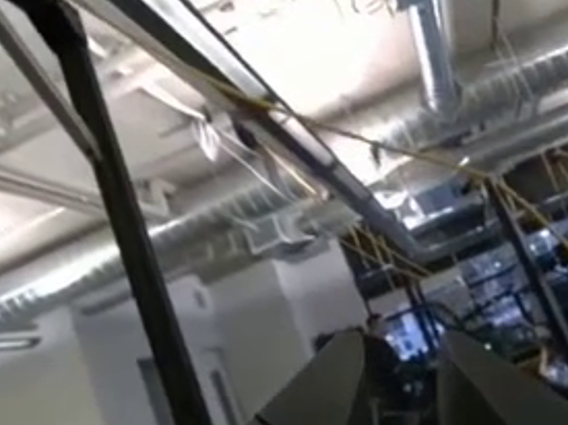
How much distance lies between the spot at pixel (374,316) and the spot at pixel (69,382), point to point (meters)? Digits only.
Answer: 2.41
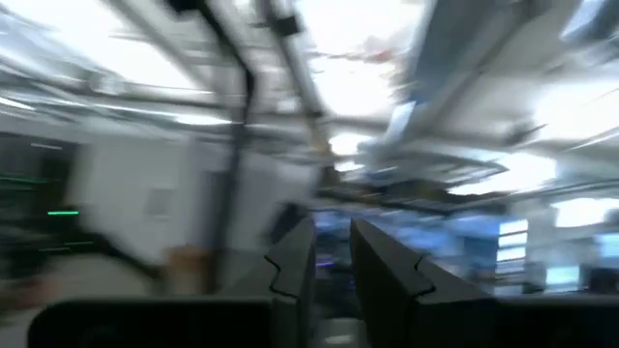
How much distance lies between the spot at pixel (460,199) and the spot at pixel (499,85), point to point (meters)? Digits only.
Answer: 2.08
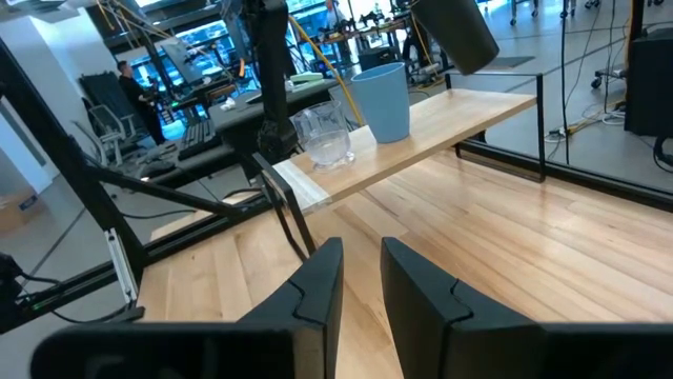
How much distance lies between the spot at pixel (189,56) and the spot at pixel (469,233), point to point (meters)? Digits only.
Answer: 3.50
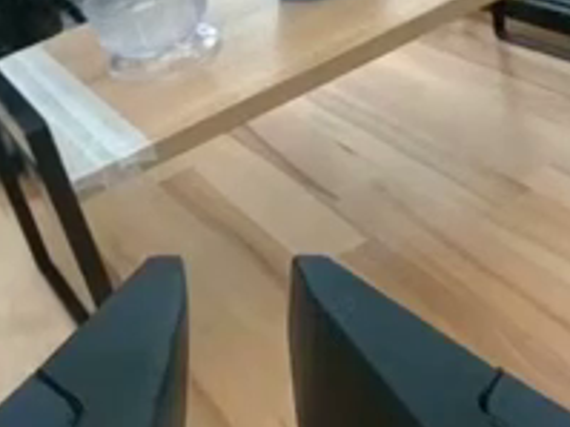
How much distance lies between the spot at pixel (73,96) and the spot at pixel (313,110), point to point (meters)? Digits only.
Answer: 0.28
